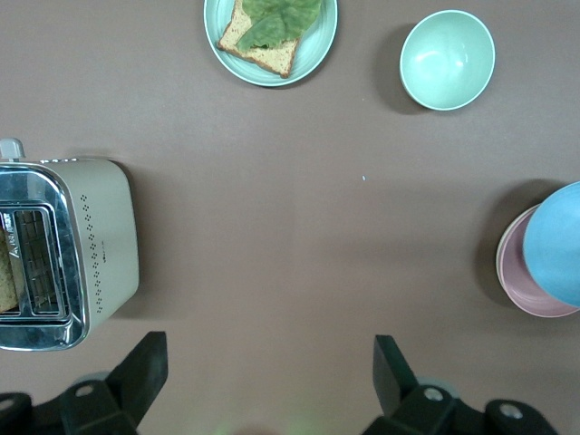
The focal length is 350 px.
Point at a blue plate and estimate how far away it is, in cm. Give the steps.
Position in the image: (553, 231)
Opposite edges: (551, 195), (551, 294)
Size in the image = 294 - 195 = 99 px
True size ~ 16.2 cm
Distance from the camera = focal length * true size / size in the image = 350 * 16.2 / 99 = 57.3 cm
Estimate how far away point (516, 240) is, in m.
0.578
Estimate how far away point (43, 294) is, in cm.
46.5
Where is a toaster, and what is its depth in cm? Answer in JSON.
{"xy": [67, 217], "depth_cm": 42.8}
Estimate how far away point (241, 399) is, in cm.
67.3
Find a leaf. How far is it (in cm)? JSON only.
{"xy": [278, 20], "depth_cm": 50.0}
